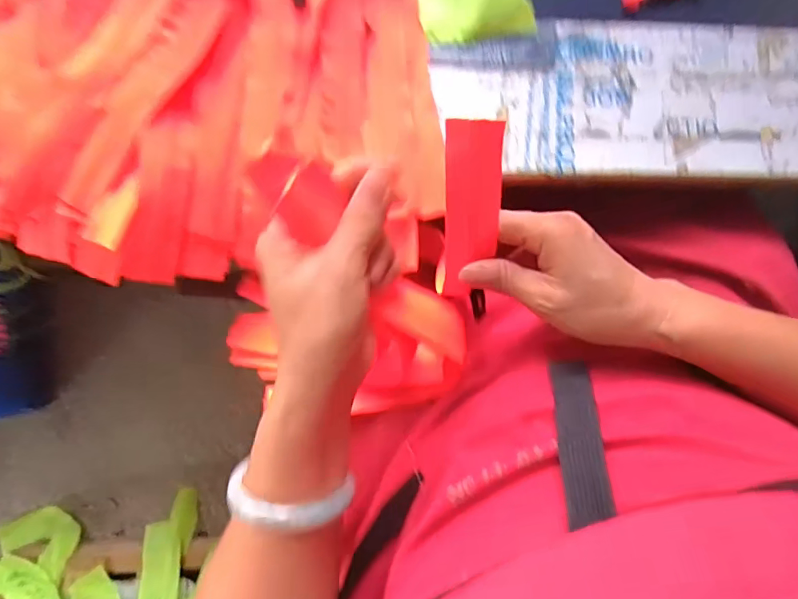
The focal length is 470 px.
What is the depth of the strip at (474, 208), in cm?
28.7
